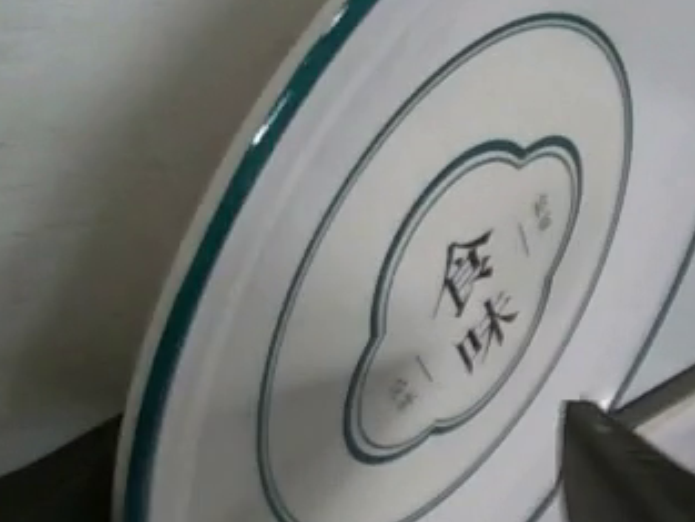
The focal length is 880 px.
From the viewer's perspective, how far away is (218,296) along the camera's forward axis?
11.2cm

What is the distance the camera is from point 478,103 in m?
0.144

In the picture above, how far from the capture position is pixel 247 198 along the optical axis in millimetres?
105

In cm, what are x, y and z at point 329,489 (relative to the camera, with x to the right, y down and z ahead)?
(-0.3, 4.4, 16.5)

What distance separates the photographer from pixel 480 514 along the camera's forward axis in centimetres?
23.0

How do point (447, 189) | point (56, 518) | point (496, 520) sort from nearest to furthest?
point (56, 518) → point (447, 189) → point (496, 520)

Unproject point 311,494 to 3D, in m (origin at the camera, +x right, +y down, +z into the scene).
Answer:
(-0.007, 0.043, 0.161)

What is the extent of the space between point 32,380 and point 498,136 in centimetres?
8.6

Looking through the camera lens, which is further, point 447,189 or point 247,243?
point 447,189

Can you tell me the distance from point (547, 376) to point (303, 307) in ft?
0.363

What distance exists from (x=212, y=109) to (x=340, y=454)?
2.83 inches

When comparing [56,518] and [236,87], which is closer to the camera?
[56,518]

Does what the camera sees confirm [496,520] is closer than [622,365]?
Yes

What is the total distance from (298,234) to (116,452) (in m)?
0.039

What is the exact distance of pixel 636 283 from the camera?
0.786 feet

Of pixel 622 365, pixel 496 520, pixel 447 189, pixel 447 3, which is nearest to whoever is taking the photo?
pixel 447 3

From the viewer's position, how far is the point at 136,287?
0.130 metres

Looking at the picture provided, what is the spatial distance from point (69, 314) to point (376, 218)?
48 mm

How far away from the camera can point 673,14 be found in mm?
177

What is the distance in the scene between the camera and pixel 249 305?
12.2cm

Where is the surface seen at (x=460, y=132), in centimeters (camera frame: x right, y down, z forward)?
(1.9, -2.1, 14.4)

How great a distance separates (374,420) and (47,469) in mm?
74

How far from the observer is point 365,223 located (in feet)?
0.448
